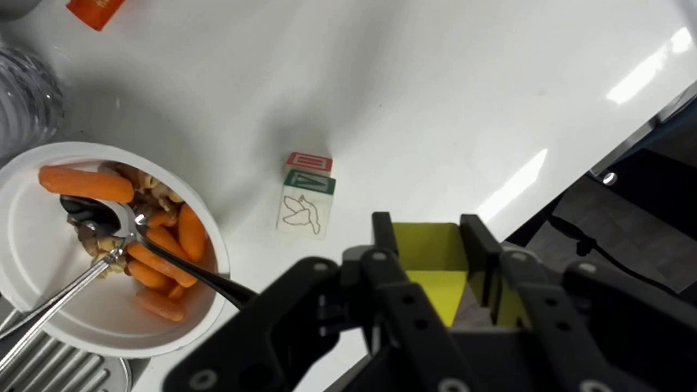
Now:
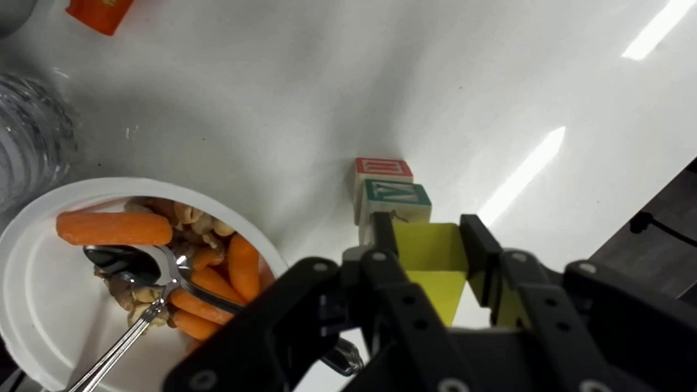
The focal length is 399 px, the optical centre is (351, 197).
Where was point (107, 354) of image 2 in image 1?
[69, 286]
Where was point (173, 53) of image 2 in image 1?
[150, 49]
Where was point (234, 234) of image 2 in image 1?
[184, 202]
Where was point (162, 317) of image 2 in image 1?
[120, 264]
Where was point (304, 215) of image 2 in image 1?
[247, 194]
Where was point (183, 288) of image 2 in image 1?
[138, 241]
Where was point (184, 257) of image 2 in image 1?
[142, 216]
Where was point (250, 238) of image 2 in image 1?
[194, 208]
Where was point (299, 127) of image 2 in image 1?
[248, 121]
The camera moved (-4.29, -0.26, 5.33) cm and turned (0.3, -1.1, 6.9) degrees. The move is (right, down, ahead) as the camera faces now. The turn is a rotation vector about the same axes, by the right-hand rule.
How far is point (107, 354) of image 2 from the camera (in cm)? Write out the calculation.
In image 1: (69, 286)
Lens distortion: small
With the camera's turn undone = (69, 286) rotated by (-0.3, 1.1, -6.9) degrees = (93, 319)
Parallax in y = 319 − 354 = -35 px
Pixels from centre = 319 − 197 = 122 px
Depth = (focal length × move down − pixels from centre × move ahead) / parallax = (399 × (-0.26) − 122 × 5.33) / (-35) = (-103.74 − 650.26) / (-35) = -754 / (-35) = 21.5 cm
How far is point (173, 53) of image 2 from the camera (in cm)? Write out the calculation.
In image 1: (150, 49)
Lens distortion: small
With the camera's turn undone = (150, 49) rotated by (-0.3, 1.1, -6.9) degrees = (144, 77)
Parallax in x = 144 − 173 = -29 px
Pixels from centre = 144 − 351 = -207 px
Depth = (focal length × move right − pixels from centre × move ahead) / parallax = (399 × (-4.29) − (-207) × 5.33) / (-29) = (-1711.71 − (-1103.31)) / (-29) = -608.4 / (-29) = 21.0 cm
